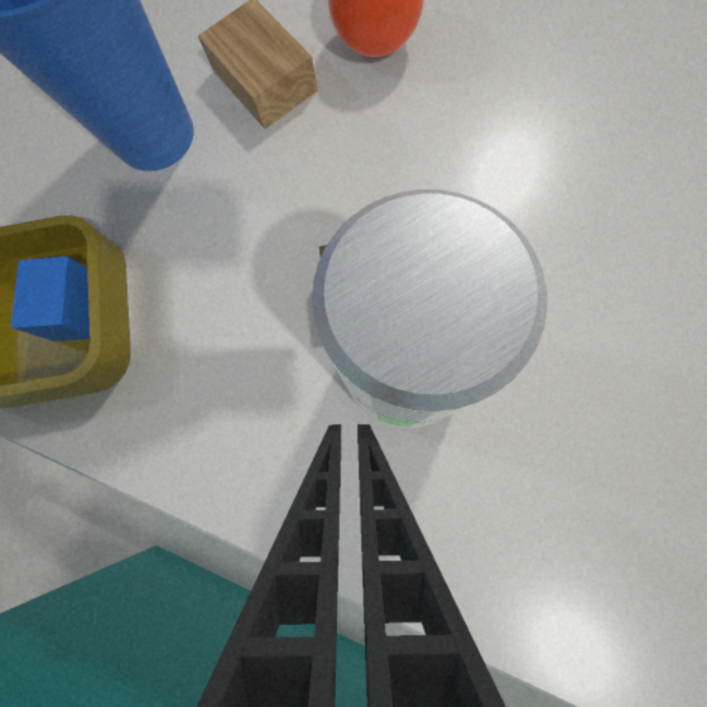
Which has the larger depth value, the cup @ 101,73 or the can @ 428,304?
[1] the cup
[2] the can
1
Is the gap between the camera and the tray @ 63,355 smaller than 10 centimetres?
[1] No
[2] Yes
1
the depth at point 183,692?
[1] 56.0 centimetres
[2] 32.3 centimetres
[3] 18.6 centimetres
1
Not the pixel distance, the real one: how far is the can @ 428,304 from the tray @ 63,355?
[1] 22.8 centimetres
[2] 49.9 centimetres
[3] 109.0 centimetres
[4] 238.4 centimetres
1
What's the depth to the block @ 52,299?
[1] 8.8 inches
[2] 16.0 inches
1
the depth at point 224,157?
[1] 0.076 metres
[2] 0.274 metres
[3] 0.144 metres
2
